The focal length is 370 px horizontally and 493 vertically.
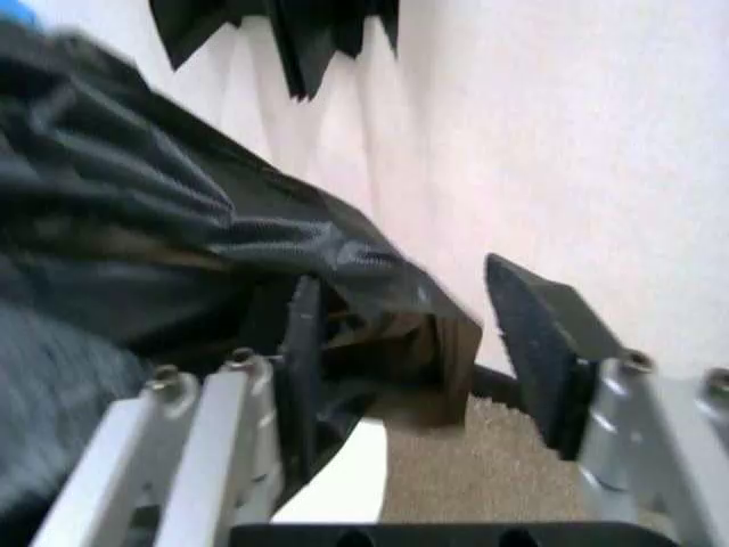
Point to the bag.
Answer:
[388, 331]

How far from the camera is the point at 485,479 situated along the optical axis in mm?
508

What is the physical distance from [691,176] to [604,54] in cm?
11.3

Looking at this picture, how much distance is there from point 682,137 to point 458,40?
0.630 feet

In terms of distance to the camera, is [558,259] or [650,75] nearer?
[650,75]

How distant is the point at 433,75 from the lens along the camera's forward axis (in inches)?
13.88

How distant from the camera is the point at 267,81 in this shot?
429mm

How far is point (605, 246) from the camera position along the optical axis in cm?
37.4

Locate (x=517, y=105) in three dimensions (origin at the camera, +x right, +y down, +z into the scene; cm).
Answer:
(14.2, -11.8, 33.7)

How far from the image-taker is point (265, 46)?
406 millimetres

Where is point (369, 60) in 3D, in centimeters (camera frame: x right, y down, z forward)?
(0.8, -16.3, 37.0)

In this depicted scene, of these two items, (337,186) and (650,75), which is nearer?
(650,75)

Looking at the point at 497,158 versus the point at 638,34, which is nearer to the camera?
the point at 638,34

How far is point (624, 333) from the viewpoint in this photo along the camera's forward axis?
41.7cm

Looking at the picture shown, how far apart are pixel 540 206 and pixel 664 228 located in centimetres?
10.7

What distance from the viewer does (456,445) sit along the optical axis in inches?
21.18

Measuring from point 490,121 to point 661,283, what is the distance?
0.701 ft

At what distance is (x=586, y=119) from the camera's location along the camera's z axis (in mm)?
321
